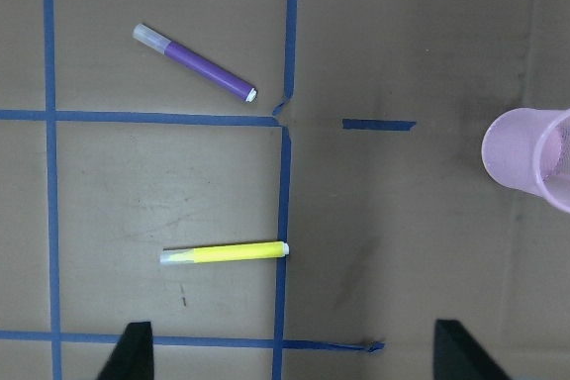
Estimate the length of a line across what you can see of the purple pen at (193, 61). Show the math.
Real span: about 13.6 cm
Opposite edges: (135, 28), (255, 96)
Span in the image = sqrt((255 - 135)^2 + (96 - 28)^2) = 138 px
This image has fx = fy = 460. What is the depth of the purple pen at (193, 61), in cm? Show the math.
Depth = focal length * real span / span in the image = 460 * 13.6 / 138 = 45.3 cm
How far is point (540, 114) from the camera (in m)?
0.401
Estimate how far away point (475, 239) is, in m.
0.478
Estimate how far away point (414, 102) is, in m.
0.461
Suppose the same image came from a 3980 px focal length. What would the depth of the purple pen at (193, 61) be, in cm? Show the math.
Depth = focal length * real span / span in the image = 3980 * 13.6 / 138 = 392.2 cm
